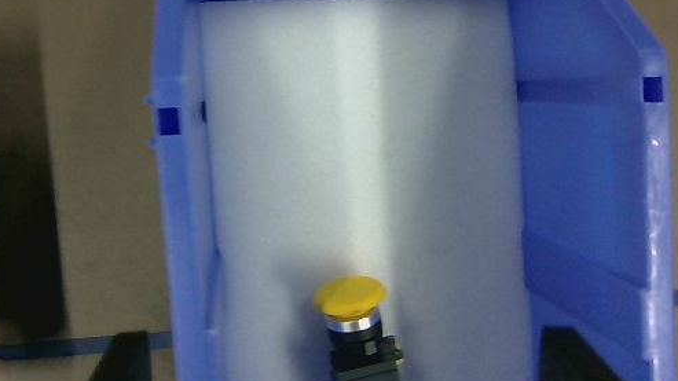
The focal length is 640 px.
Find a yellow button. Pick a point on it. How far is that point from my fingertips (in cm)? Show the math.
Where the fingertips would meet: pixel (341, 344), depth ≈ 16.0 cm
Yellow button: pixel (348, 299), depth ≈ 32.9 cm
Forward = object depth - fingertip depth = 32.9 - 16.0 = 16.9 cm
Right of the fingertips ≈ 1.6 cm
Down from the fingertips ≈ 3.7 cm
Straight-line distance = √(forward² + right² + down²) = √(16.9² + 1.6² + 3.7²) = 17.4 cm
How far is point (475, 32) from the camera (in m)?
0.357
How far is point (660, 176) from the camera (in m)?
0.255
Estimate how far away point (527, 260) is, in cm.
35.9
